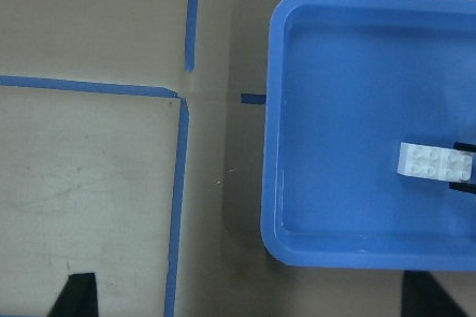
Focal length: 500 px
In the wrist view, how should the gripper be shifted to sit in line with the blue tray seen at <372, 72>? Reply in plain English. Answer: The offset is 0.150 m right and 0.044 m up.
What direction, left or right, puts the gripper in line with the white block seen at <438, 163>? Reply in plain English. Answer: Easy: right.
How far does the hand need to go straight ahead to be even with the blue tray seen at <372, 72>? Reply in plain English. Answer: Something like 0.367 m.
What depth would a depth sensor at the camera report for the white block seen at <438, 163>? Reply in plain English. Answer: Looks like 0.500 m.
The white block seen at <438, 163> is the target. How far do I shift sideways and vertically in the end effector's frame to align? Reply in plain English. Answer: The sideways and vertical offset from the gripper's axis to the white block seen at <438, 163> is 0.211 m right and 0.046 m down.
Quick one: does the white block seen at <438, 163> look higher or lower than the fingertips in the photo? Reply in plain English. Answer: In the photo, the white block seen at <438, 163> appears higher than the fingertips.
